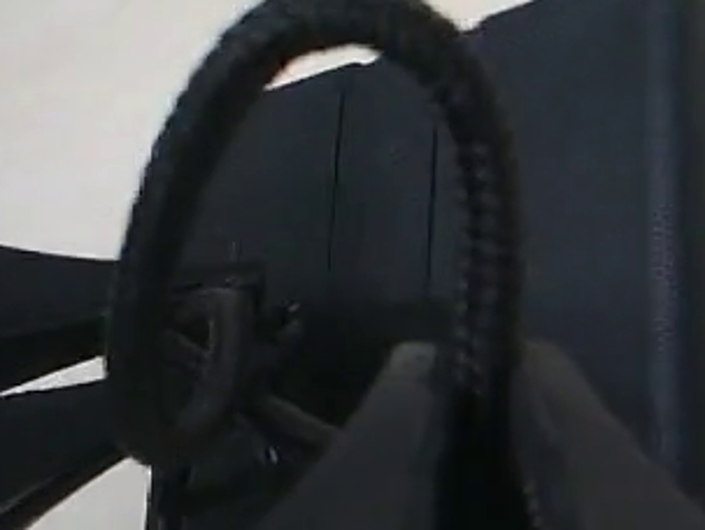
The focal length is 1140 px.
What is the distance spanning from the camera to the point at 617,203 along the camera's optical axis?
0.826 feet

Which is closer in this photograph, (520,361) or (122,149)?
(520,361)

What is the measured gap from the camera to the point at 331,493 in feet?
0.28

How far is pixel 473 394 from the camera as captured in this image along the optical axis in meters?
0.11

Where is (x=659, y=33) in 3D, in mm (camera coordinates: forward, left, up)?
(256, -70, 53)

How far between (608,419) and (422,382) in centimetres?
1.7

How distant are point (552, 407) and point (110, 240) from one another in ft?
1.48

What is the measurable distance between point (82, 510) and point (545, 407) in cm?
41.9

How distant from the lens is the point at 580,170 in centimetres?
26.0

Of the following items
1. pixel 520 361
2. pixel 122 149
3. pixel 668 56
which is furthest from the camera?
pixel 122 149

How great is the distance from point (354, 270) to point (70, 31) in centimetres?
37.1

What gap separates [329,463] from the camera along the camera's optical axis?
0.09m

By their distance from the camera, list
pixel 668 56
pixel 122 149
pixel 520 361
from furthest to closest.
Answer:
pixel 122 149
pixel 668 56
pixel 520 361

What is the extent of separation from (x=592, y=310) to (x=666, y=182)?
3.3cm

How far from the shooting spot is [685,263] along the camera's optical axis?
0.804 ft

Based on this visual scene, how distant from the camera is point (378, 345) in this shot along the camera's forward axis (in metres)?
0.29

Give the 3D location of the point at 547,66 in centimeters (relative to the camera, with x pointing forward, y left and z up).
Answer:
(27.4, -4.8, 4.8)

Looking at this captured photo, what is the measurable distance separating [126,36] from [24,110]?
0.09m

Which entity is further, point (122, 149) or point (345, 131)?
point (122, 149)

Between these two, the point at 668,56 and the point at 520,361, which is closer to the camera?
the point at 520,361

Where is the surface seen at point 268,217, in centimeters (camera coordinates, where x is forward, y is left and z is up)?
(33.4, 2.4, 1.4)

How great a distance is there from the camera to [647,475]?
0.290 feet

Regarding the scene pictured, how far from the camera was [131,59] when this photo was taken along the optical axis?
0.56 meters
